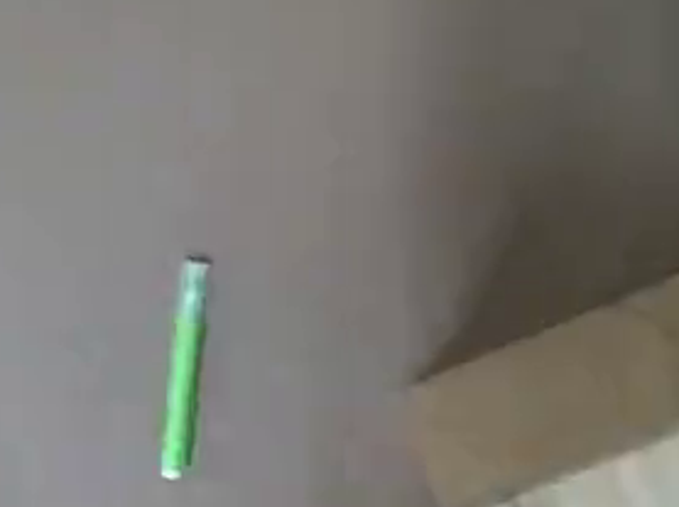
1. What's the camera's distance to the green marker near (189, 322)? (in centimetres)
Roughly 56.0 centimetres.
